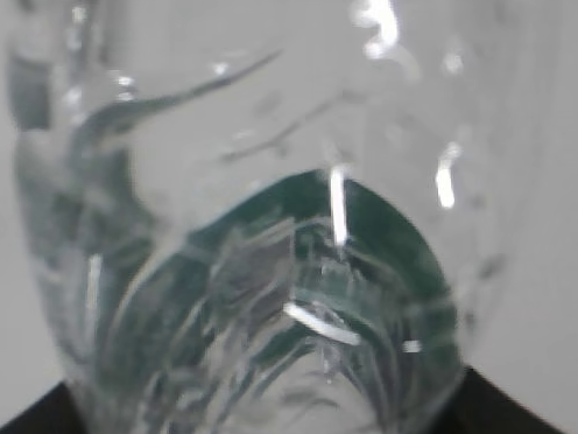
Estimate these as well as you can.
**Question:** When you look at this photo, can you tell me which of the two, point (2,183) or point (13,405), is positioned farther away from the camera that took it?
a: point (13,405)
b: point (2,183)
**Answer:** a: point (13,405)

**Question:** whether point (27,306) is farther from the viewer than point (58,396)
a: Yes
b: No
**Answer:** a: Yes

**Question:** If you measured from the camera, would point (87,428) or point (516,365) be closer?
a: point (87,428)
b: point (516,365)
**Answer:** a: point (87,428)

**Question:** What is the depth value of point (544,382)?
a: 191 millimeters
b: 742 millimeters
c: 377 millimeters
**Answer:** c: 377 millimeters

